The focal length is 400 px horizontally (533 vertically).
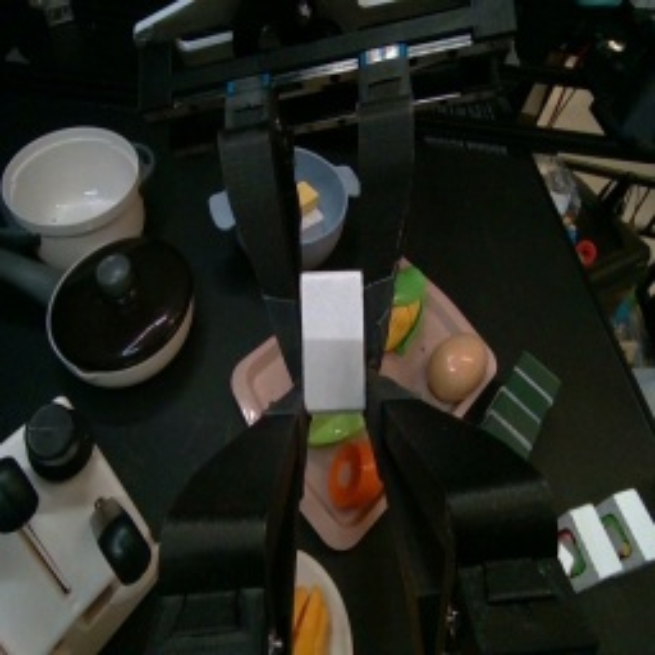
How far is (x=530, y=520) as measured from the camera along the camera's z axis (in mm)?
71

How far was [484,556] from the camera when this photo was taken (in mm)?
71

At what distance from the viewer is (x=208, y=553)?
0.228 feet

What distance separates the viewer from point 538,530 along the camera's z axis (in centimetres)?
7.1

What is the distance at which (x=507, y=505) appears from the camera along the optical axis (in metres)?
0.072

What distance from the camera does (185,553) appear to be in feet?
0.228

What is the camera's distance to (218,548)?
70 millimetres
